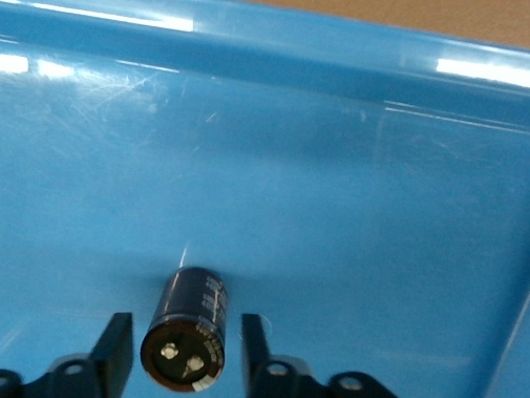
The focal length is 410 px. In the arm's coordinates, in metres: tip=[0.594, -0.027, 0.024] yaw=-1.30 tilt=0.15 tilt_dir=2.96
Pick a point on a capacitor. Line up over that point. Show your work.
Capacitor: pixel (186, 332)
Where the gripper would land: (185, 351)
Gap right in the picture ≈ 0.003 m
Gap up in the picture ≈ 0.022 m
Picture right, in the arm's axes = (cos(yaw), sin(yaw)) = (cos(-1.30), sin(-1.30)) = (0.267, -0.964)
Picture up, in the arm's axes = (-sin(yaw), cos(yaw)) = (0.964, 0.267)
Move = gap right × picture right + gap up × picture up = 0.003 × (0.267, -0.964) + 0.022 × (0.964, 0.267) = (0.022, 0.003) m
Target = tip + move = (0.594, -0.027) + (0.022, 0.003) = (0.616, -0.024) m
Distance to move = √(0.022² + 0.003²) = 0.022 m
Lined up before moving (within 0.02 m)? 0.022 ≥ 0.02, so no
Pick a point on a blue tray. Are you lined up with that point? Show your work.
Blue tray: pixel (314, 57)
Where the gripper would land: (185, 351)
Gap right in the picture ≈ 0.047 m
Gap up in the picture ≈ 0.112 m
Picture right, in the arm's axes = (cos(yaw), sin(yaw)) = (cos(-1.30), sin(-1.30)) = (0.267, -0.964)
Picture up, in the arm's axes = (-sin(yaw), cos(yaw)) = (0.964, 0.267)
Move = gap right × picture right + gap up × picture up = 0.047 × (0.267, -0.964) + 0.112 × (0.964, 0.267) = (0.121, -0.015) m
Target = tip + move = (0.594, -0.027) + (0.121, -0.015) = (0.715, -0.042) m
Distance to move = √(0.121² + (-0.015)²) = 0.122 m
Lined up (within 0.02 m)? 0.122 ≥ 0.02, so no
